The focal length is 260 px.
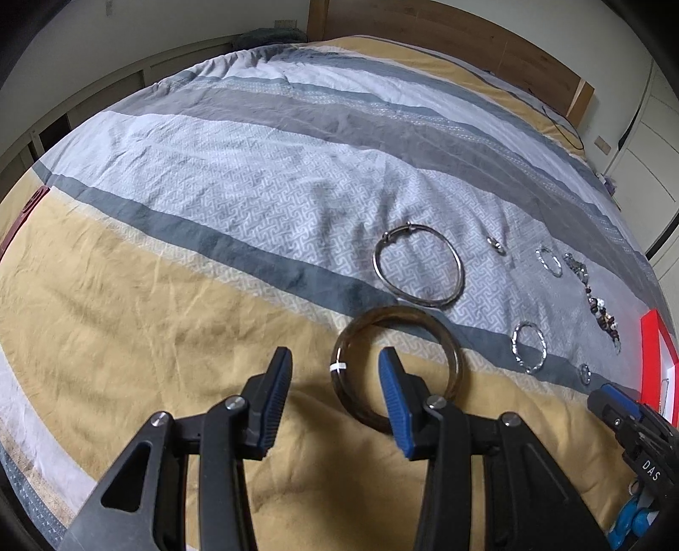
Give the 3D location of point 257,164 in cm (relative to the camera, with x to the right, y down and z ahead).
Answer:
(-7.4, -11.4, 22.0)

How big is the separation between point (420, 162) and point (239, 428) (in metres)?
0.299

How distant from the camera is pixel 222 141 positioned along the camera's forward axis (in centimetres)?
24.3

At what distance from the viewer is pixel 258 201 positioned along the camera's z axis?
19.2cm

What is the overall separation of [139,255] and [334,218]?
0.492 ft

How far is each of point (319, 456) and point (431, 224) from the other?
0.186 meters

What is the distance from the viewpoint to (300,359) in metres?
0.134

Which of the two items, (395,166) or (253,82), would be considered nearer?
(395,166)

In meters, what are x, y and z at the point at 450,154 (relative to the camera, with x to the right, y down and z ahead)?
(0.152, -0.173, 0.289)

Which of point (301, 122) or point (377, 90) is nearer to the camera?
point (301, 122)

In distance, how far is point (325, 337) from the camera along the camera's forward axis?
14.3cm

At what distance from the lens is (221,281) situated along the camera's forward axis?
15.0cm

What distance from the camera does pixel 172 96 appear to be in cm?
34.8

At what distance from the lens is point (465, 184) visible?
0.824 ft

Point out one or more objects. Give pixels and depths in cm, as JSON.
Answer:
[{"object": "bedspread", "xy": [169, 339], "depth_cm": 12.5}]

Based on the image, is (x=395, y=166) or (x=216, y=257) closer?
(x=216, y=257)

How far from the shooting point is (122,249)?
14.8 cm

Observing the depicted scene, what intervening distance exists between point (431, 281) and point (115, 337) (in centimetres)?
21.5
